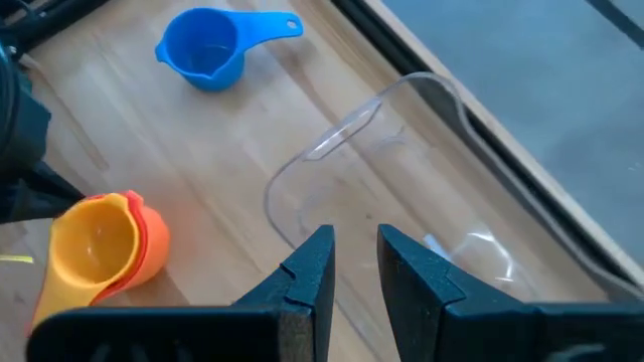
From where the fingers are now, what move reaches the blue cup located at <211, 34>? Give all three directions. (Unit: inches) The fingertips need to go 5.3 inches to the left, 3.2 inches up and 11.1 inches forward.
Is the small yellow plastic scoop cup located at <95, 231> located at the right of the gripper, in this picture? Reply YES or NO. NO
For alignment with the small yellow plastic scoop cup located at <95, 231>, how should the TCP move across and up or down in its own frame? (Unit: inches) The alignment correction needed for the small yellow plastic scoop cup located at <95, 231> in gripper coordinates is 8.5 inches to the left and 3.3 inches down.
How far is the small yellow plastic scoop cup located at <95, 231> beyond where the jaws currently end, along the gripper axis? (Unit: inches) 6.1 inches in the pointing direction.
